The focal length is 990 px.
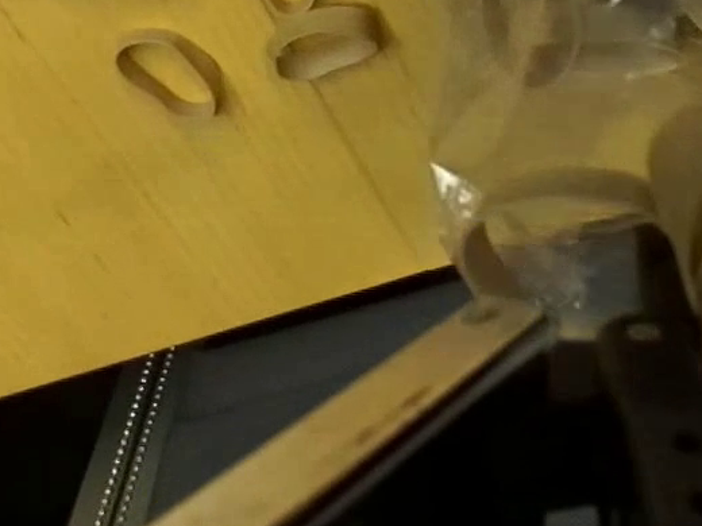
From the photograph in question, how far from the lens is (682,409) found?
103 mm

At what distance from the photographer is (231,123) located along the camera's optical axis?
18.83 inches

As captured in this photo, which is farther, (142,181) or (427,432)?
(142,181)

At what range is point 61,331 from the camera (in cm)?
59.4

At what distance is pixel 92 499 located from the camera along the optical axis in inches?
24.05

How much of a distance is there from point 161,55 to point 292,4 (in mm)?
66

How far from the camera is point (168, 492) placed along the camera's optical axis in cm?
59.5

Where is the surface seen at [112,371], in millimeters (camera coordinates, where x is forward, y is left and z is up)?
(638, 140, -64)

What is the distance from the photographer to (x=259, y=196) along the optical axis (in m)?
0.508

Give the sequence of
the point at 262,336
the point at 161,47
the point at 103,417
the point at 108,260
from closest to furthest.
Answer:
1. the point at 161,47
2. the point at 108,260
3. the point at 262,336
4. the point at 103,417

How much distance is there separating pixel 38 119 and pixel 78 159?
1.07 inches

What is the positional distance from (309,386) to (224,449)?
0.059 m

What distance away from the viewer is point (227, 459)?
59.6 cm

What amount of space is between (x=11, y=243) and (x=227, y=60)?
6.70 inches

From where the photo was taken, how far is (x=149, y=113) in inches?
18.87

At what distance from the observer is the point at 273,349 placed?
2.001 ft

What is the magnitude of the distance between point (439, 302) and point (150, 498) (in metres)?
0.195

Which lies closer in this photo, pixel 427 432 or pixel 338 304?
pixel 427 432

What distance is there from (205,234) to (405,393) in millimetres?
423

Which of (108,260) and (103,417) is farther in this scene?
(103,417)

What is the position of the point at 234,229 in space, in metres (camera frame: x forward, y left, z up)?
(0.526, 0.058, 0.018)

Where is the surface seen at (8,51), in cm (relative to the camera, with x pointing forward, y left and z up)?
(46.3, 14.8, 9.4)

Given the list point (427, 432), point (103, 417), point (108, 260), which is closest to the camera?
point (427, 432)
